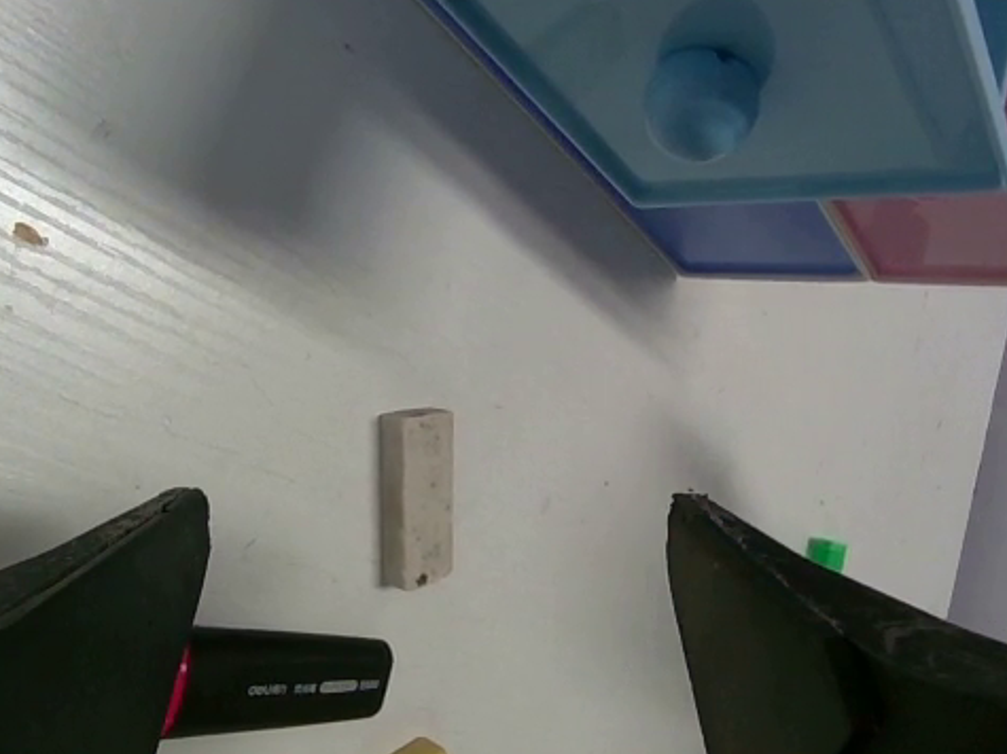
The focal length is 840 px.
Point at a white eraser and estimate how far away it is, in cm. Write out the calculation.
Position in the image: (420, 435)
Endpoints: (416, 409), (416, 587)
Size in the image = 587 - 409 = 178 px
Actual size: about 5.5 cm
Depth = focal length * actual size / size in the image = 840 * 5.5 / 178 = 26.0 cm
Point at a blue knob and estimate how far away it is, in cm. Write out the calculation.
Position in the image: (702, 96)
Endpoints: (650, 86), (752, 121)
Size in the image = sqrt((752 - 650)^2 + (121 - 86)^2) = 108 px
Actual size: about 1.8 cm
Depth = focal length * actual size / size in the image = 840 * 1.8 / 108 = 14.0 cm
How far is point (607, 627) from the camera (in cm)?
35.7
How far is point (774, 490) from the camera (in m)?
0.463
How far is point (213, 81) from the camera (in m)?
0.201
